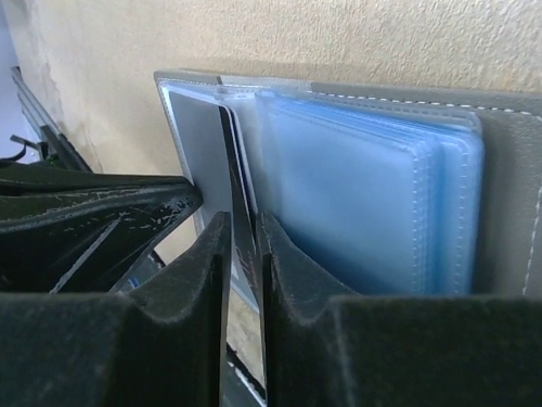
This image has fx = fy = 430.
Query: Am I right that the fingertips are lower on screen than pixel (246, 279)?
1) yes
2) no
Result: 2)
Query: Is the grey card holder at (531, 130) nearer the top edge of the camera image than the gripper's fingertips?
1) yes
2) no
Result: 1)
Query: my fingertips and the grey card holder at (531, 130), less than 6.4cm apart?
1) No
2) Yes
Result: 1)
